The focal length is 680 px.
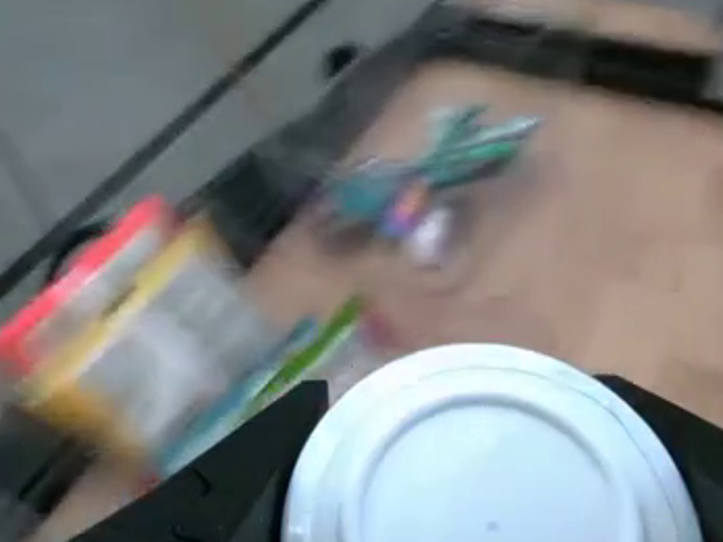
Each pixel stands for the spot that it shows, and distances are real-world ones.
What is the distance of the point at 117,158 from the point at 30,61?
754 mm

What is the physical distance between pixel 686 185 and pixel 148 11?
2.541 m

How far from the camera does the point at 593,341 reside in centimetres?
45.1

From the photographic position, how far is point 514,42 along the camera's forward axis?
685 millimetres

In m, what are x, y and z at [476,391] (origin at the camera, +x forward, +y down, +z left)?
(0.076, 0.014, -0.013)

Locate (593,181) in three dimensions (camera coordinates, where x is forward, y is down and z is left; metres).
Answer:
(0.560, -0.075, -0.195)

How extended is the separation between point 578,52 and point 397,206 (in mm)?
287

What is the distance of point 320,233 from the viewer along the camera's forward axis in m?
0.544

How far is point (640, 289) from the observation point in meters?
0.478

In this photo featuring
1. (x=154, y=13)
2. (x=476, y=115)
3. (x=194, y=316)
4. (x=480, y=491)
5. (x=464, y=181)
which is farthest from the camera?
(x=154, y=13)

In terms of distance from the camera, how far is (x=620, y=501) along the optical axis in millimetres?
68

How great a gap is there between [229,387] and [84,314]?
0.082 meters

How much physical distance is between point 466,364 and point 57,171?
2.151 m

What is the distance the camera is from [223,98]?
7.196 feet

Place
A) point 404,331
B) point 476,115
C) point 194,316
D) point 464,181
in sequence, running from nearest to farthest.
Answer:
point 194,316
point 404,331
point 464,181
point 476,115

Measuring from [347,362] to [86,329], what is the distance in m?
0.131

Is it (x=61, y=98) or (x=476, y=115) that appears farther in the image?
(x=61, y=98)

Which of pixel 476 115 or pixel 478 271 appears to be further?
pixel 476 115

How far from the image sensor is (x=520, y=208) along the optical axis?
0.545m

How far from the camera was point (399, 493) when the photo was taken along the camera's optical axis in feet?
0.235

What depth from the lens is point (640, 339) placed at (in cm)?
44.8

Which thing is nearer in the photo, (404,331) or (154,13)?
(404,331)

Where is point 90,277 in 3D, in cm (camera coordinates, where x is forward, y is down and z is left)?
(35.6, 0.3, 14.1)
